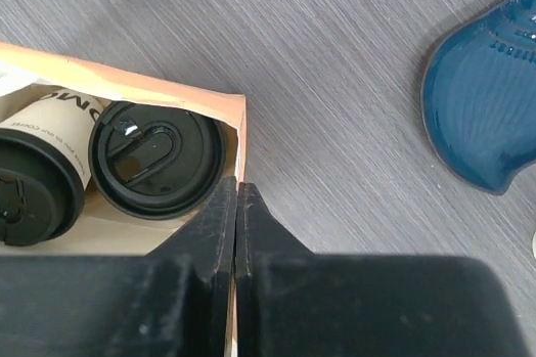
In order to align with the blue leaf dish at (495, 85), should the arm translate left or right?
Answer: Right
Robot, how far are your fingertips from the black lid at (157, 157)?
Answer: 12.5 cm
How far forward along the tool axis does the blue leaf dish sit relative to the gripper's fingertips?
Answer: 20.5 cm
